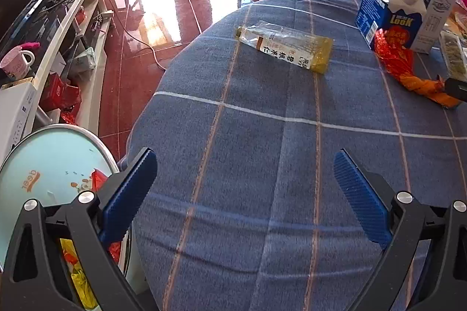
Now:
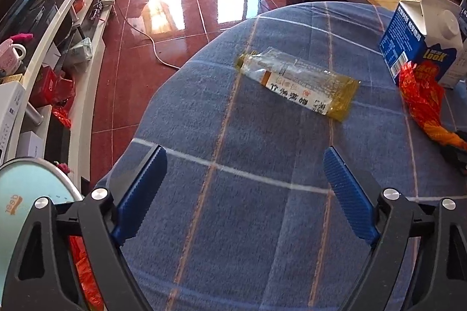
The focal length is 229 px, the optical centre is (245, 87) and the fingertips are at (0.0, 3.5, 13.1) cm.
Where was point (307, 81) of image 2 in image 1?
[292, 43]
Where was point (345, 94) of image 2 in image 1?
[323, 51]
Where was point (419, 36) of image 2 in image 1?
[383, 5]
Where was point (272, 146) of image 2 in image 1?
[267, 91]
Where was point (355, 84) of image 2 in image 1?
[330, 42]
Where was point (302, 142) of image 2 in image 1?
[292, 88]
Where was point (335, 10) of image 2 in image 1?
out of view
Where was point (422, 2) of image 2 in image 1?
out of view
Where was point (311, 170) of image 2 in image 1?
[301, 107]
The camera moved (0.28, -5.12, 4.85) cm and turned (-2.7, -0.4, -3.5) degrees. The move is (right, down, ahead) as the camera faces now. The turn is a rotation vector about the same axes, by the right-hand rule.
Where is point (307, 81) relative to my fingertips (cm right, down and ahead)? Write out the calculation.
Match in image 1: (292, 43)
Lens distortion: small
With the camera's turn undone = (292, 43) rotated by (2.7, 0.4, 3.5) degrees = (297, 35)
Disparity in y = 35 - 81 = -46 px
Pixels from centre = 35 - 87 = -52 px
Depth = (focal length · move down - pixels from centre · move ahead) / disparity = (229 · (-5.12) - (-52) · 4.85) / (-46) = (-1172.48 - (-252.2)) / (-46) = -920.28 / (-46) = 20.0 cm
Right of the camera ≈ 5.6 cm
Down from the camera ≈ -0.6 cm
From the fingertips = (right, down, depth) - fingertips = (5.6, -0.6, 20.0) - (0.0, 3.5, 13.1) = (5.6, -4.1, 6.9) cm
Is that point where the fingertips would close? no
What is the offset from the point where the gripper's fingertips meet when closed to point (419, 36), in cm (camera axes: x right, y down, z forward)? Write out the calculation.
Match in image 1: (383, 5)
Lens distortion: too large to triangulate
Depth ≈ 18.0 cm
Right of the camera ≈ 17.8 cm
Down from the camera ≈ -5.2 cm
From the fingertips = (right, down, depth) - fingertips = (17.8, -5.2, 18.0) - (0.0, 3.5, 13.1) = (17.8, -8.7, 4.9) cm
Is that point where the fingertips would close? no
